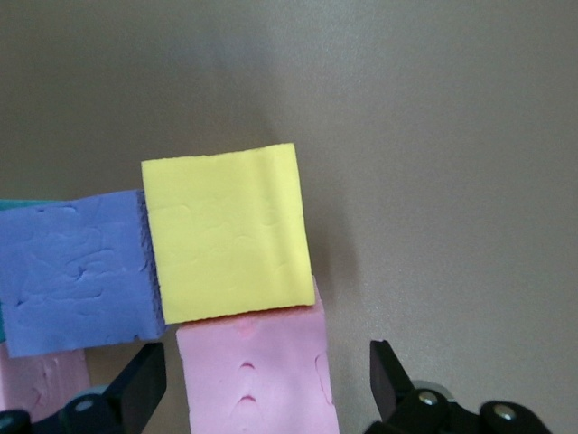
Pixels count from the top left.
The spot at pixel (293, 376) and the spot at pixel (185, 42): which is further from the camera? I think the spot at pixel (185, 42).
Can you measure the spot at pixel (369, 138) to the spot at pixel (185, 42), in centimeters? About 11.3 cm apart.
How far is the spot at pixel (369, 138) from me, looking through this camera, in centimeters? Its depth is about 19.1 cm.
Which one is more distant from the lens: the spot at pixel (385, 388) or the spot at pixel (438, 75)? That's the spot at pixel (438, 75).
How much distance lies between the spot at pixel (458, 110) and the spot at pixel (293, 376), point to point, in centimeters? About 16.1 cm apart.
